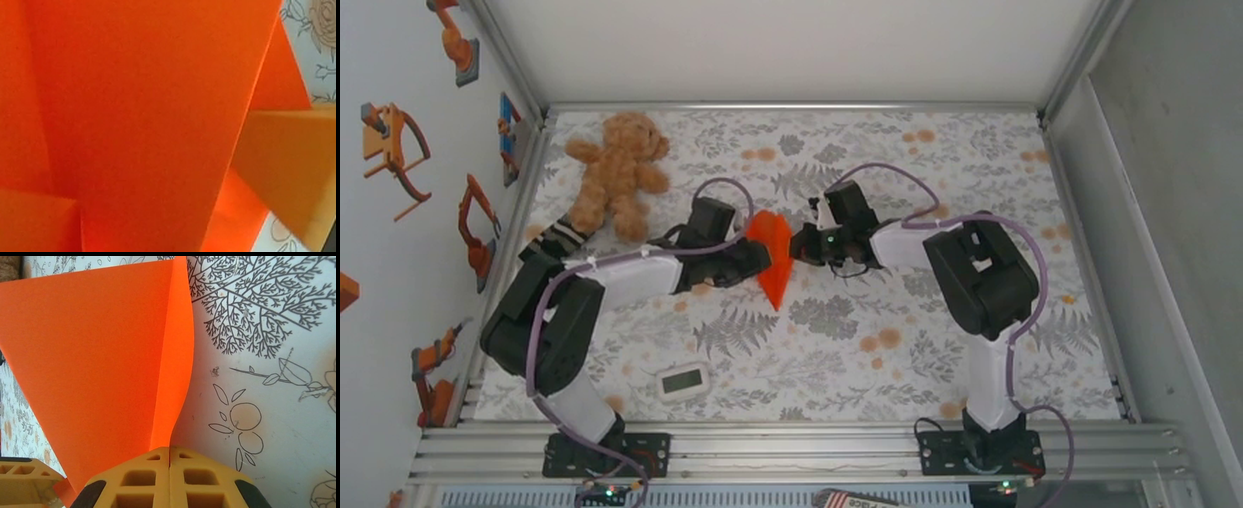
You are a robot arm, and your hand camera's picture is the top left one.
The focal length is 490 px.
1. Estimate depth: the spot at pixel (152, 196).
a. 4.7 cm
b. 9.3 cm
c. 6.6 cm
b
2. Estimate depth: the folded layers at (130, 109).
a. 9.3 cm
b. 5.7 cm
a
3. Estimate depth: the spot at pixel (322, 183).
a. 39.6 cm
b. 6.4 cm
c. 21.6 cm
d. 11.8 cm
d
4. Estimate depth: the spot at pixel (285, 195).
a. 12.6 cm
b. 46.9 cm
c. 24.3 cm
a
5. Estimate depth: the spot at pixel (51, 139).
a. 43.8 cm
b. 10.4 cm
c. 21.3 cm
b
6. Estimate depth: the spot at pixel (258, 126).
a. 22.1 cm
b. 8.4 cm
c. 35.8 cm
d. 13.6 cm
d
